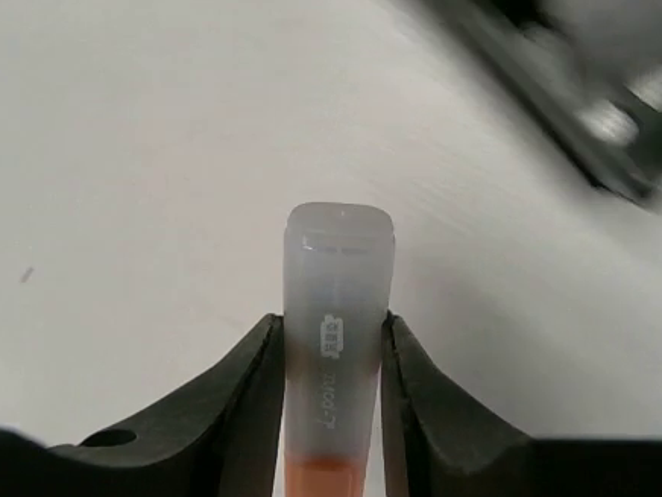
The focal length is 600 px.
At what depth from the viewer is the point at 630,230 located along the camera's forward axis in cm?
24.6

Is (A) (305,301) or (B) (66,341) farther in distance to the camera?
(B) (66,341)

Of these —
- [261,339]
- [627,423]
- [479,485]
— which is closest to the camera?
[479,485]

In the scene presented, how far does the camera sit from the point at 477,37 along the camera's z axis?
25.0 centimetres

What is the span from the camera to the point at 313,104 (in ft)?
0.922

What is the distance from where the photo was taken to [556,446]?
3.3 centimetres

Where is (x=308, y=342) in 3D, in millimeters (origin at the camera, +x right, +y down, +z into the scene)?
(-5, 22, 139)

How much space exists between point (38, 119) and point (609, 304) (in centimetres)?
30.6

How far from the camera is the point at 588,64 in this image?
0.769ft

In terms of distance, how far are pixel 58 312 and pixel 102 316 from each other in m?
0.030

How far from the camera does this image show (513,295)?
26.5 cm

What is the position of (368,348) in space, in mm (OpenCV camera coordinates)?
(9, 24, 141)

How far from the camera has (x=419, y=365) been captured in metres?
0.106

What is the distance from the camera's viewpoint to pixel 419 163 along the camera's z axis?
270 mm

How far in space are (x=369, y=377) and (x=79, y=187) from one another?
0.799 feet

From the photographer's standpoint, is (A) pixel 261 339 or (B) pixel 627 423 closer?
(A) pixel 261 339

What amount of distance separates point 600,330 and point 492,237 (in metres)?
0.062

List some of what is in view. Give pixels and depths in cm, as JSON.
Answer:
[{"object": "orange highlighter", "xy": [336, 268], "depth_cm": 13.3}]
